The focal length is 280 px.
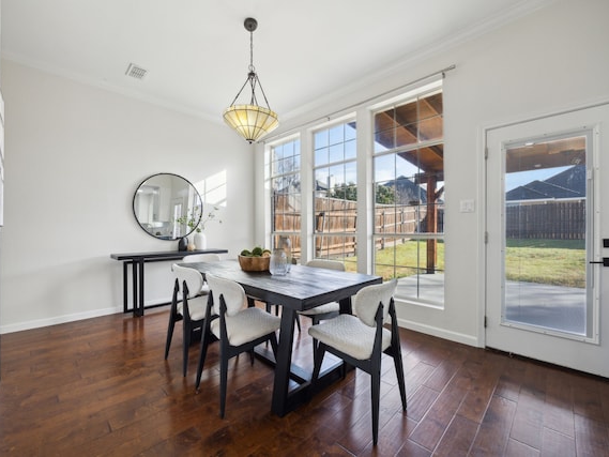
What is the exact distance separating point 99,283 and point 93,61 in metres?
2.67

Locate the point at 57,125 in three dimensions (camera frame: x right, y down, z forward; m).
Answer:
(-2.97, -1.23, 3.21)

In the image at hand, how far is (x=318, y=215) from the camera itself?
14.4 ft

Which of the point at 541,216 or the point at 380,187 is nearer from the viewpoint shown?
the point at 541,216

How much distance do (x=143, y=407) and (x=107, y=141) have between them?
3319mm

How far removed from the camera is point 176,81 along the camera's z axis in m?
3.53

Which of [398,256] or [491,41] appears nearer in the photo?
[491,41]

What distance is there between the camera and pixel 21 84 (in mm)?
2997

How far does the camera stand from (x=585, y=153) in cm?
225

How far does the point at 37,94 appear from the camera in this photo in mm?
3092

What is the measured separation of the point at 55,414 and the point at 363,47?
4.00 m

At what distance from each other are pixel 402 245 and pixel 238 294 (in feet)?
7.68

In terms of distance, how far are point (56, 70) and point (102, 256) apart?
2283 mm

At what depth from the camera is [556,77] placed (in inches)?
92.8

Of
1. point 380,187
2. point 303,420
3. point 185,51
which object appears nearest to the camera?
point 303,420

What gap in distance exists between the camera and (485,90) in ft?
8.85

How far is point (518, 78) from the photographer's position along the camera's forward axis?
252 centimetres

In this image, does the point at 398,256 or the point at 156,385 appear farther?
the point at 398,256

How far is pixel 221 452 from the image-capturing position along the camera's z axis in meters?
1.42

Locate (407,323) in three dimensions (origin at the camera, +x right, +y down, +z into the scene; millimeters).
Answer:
(1168, 1090, 3201)

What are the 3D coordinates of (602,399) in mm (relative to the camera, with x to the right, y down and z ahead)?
(1993, 1150, 1925)

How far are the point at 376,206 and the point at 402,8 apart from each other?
204 centimetres

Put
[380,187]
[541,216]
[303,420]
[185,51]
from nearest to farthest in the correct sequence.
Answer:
[303,420], [541,216], [185,51], [380,187]
